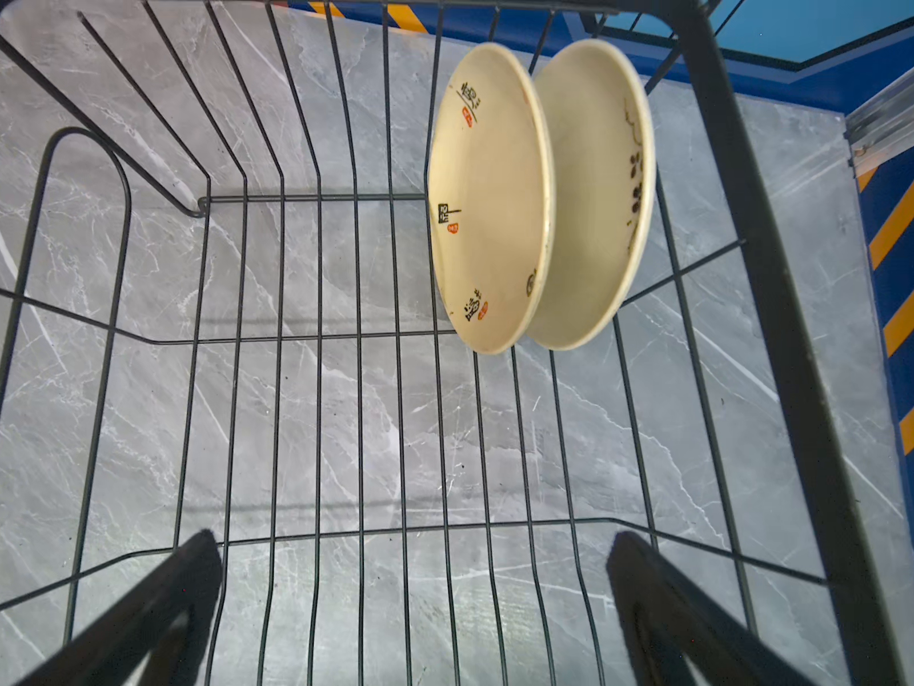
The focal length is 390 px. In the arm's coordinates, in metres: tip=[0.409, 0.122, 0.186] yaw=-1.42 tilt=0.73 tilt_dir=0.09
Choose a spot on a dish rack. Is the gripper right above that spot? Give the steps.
Dish rack: at (877, 651)
Going straight down, the gripper lands at: (403, 483)
Error right in the picture: about 0.142 m
Error up in the picture: about -0.034 m
Picture right, in the arm's axes = (cos(yaw), sin(yaw)) = (cos(-1.42), sin(-1.42)) = (0.150, -0.989)
Picture up, in the arm's axes = (-sin(yaw), cos(yaw)) = (0.989, 0.150)
Move = error right * picture right + error up * picture up = 0.142 * (0.150, -0.989) + (-0.034) * (0.989, 0.150) = (-0.012, -0.146) m
New position = tip + move = (0.409, 0.122) + (-0.012, -0.146) = (0.397, -0.024) m
Distance to move = sqrt((-0.012)^2 + (-0.146)^2) = 0.146 m
Lined up (within 0.02 m)? 0.146 >= 0.02, so no
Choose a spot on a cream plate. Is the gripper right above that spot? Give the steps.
Cream plate: at (492, 184)
Going straight down, the gripper lands at: (403, 483)
Error right in the picture: about 0.054 m
Error up in the picture: about 0.167 m
Picture right, in the arm's axes = (cos(yaw), sin(yaw)) = (cos(-1.42), sin(-1.42)) = (0.150, -0.989)
Picture up, in the arm's axes = (-sin(yaw), cos(yaw)) = (0.989, 0.150)
Move = error right * picture right + error up * picture up = 0.054 * (0.150, -0.989) + 0.167 * (0.989, 0.150) = (0.173, -0.028) m
New position = tip + move = (0.409, 0.122) + (0.173, -0.028) = (0.582, 0.094) m
Distance to move = sqrt(0.173^2 + (-0.028)^2) = 0.175 m
Lined up (within 0.02 m)? 0.175 >= 0.02, so no
